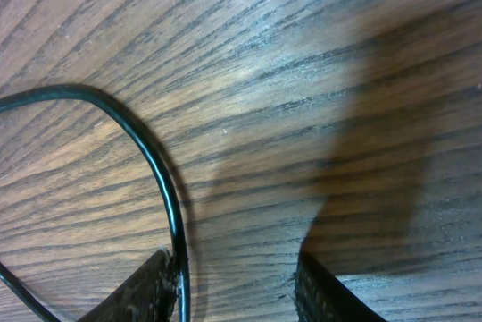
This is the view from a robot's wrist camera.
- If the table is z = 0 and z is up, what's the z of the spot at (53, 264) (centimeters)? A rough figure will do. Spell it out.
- Zero centimetres
